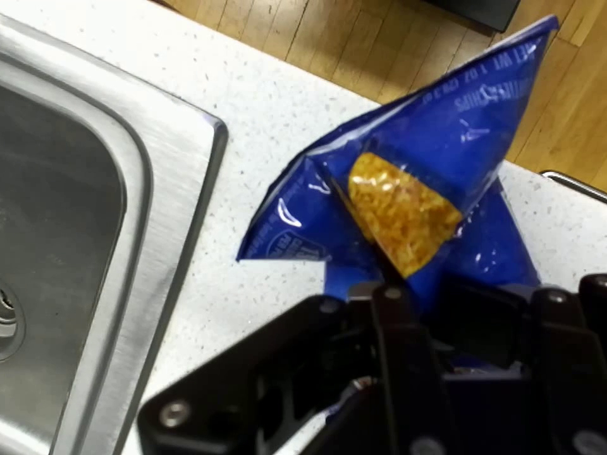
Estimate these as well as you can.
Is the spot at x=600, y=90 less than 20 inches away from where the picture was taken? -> No
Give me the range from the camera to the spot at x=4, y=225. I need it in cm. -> About 45.7 centimeters
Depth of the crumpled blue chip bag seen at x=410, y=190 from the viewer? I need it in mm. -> About 132 millimeters
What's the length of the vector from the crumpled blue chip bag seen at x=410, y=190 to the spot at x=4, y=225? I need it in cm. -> About 45.8 centimeters
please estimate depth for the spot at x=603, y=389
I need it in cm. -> About 7.9 centimeters
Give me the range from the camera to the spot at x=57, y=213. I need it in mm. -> About 442 millimeters
